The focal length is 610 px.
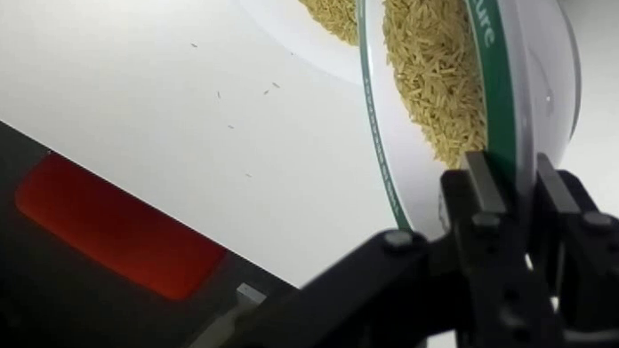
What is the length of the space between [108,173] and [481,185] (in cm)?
85.7

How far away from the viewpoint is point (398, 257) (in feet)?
0.386

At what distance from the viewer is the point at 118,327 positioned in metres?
4.307

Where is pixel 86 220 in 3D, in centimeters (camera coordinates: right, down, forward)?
(-37.8, 7.7, 112.1)

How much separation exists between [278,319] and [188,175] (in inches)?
27.47

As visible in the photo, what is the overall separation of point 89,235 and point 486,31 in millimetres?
1054

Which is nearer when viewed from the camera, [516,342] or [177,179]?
[516,342]

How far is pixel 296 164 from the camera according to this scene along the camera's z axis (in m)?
0.632

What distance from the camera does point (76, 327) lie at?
4927 millimetres

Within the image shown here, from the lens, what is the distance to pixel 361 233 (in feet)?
2.069

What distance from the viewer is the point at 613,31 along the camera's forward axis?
1.135 ft

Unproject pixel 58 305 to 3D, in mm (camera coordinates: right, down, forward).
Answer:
(-1826, 960, 4883)

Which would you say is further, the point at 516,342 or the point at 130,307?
the point at 130,307

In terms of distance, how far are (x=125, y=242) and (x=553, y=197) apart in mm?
997

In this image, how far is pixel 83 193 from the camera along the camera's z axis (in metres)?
1.152

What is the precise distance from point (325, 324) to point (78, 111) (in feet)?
2.745

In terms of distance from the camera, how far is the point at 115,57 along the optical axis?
0.726 m

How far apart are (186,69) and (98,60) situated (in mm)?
162

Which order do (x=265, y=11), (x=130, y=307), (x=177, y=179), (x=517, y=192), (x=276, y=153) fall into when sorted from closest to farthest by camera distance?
(x=517, y=192), (x=265, y=11), (x=276, y=153), (x=177, y=179), (x=130, y=307)

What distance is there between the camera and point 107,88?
0.785 meters

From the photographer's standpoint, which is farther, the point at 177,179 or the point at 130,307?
the point at 130,307

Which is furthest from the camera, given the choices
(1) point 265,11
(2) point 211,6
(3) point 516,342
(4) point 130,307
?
(4) point 130,307

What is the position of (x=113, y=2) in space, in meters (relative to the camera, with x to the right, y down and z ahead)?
(-0.204, -0.183, 0.661)
